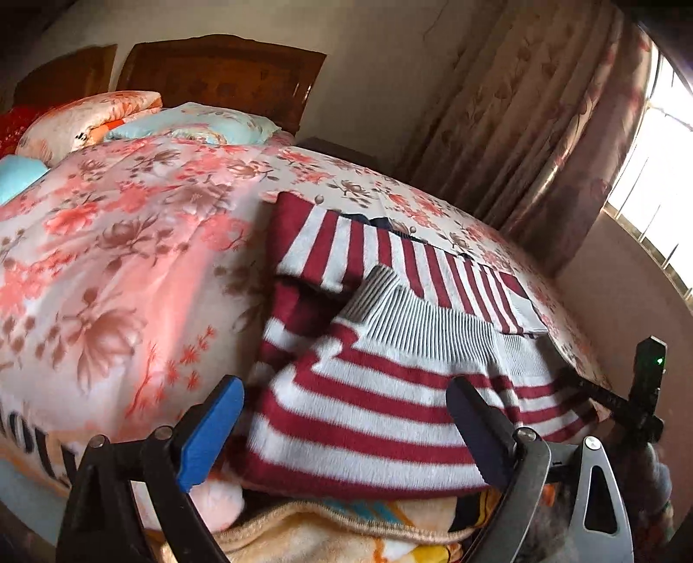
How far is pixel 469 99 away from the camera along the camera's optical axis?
96.5 cm

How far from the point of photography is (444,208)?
58.4 centimetres

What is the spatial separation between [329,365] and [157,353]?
11.2cm

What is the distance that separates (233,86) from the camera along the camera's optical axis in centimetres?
116.2

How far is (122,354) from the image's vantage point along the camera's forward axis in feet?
0.390

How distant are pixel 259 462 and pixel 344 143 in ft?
6.415

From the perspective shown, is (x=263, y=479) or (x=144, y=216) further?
(x=144, y=216)

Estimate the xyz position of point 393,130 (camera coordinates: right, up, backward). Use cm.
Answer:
(34.8, 119.5, -156.4)

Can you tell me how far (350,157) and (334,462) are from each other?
172.2 cm

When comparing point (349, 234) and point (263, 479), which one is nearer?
point (263, 479)

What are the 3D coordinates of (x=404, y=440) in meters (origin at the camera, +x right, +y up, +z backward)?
(0.037, -0.084, -0.144)

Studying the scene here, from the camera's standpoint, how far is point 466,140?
990mm

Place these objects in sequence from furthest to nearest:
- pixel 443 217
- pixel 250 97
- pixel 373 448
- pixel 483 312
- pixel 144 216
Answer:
pixel 250 97
pixel 443 217
pixel 483 312
pixel 144 216
pixel 373 448

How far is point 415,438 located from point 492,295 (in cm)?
23.9

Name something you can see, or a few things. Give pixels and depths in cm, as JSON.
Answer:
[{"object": "striped sweater", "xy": [368, 416], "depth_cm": 15.0}, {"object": "flowered bedspread", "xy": [121, 260], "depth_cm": 15.8}]

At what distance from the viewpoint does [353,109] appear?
1.466 meters

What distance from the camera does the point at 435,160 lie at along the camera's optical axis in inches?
49.14

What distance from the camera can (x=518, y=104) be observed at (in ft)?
2.118
